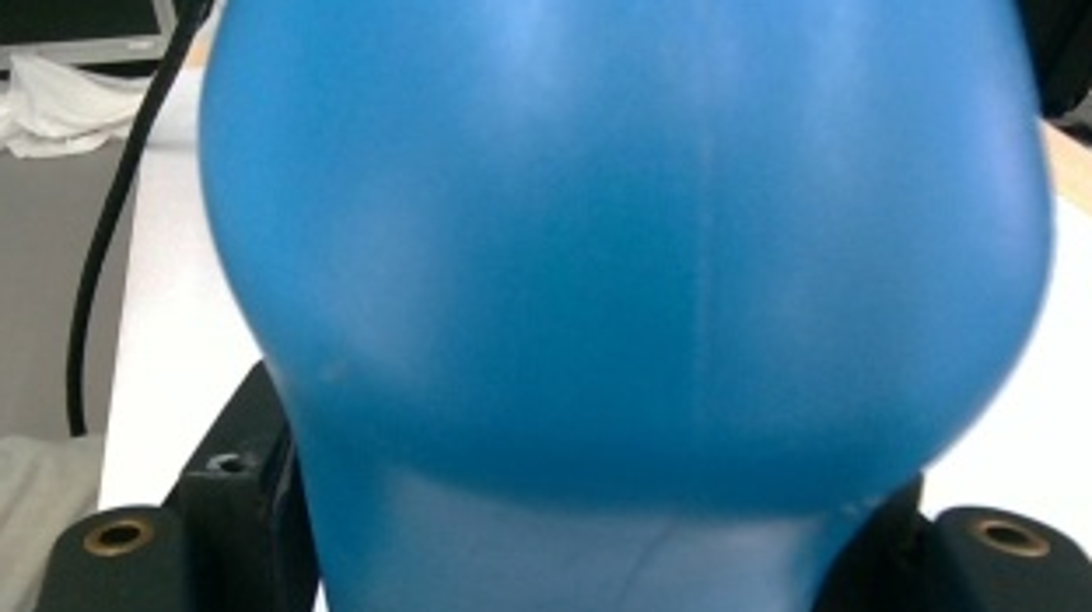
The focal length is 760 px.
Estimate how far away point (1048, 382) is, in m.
0.33
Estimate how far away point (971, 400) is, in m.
0.05
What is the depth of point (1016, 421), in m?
0.31
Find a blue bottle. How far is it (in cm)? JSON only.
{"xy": [628, 176], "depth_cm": 4.2}
